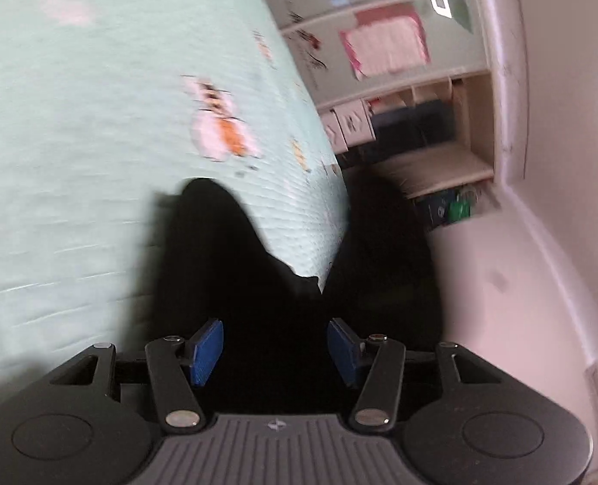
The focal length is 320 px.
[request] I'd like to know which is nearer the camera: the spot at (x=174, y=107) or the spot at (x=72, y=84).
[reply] spot at (x=72, y=84)
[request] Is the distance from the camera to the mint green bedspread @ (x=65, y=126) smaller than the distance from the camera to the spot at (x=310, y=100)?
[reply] Yep
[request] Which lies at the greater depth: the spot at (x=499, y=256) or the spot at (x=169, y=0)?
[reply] spot at (x=499, y=256)
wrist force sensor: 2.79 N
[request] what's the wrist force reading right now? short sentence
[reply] The wrist force sensor reads 2.79 N.
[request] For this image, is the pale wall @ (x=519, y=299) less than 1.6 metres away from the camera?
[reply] Nope
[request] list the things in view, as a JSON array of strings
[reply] ["gripper", "black cloth item", "mint green bedspread", "shelving", "pink cloth or paper", "pale wall"]
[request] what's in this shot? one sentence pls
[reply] A gripper with blue-accented fingers is over a black cloth item on a mint green bedspread with a butterfly pattern, with shelving and a pale wall behind.
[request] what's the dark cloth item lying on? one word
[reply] Bedspread
